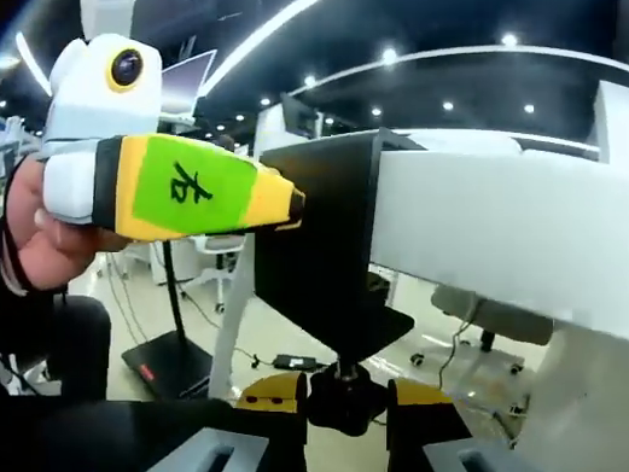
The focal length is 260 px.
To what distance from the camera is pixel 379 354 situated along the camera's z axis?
3.651 ft

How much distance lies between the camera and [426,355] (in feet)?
3.551

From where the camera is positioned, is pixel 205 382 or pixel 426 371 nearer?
pixel 205 382

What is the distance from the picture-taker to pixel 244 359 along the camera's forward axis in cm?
103.7

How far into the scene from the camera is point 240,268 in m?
0.660

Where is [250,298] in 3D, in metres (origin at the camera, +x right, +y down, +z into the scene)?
(-0.453, 0.427, 1.703)

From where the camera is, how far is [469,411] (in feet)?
2.185

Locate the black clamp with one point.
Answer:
(335, 257)

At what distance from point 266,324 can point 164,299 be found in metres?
0.814

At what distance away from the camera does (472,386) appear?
0.801 metres

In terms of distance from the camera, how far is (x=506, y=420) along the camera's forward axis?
559 millimetres

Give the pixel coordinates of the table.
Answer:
(534, 246)

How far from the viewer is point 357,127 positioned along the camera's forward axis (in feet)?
18.741

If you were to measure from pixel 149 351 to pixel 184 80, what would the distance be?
3.393 feet

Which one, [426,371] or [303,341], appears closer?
[426,371]

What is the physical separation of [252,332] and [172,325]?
505 mm

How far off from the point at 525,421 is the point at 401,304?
4.013ft

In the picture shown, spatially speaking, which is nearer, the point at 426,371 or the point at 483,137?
the point at 483,137

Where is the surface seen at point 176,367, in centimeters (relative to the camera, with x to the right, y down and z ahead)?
(-56.2, 49.3, 79.9)
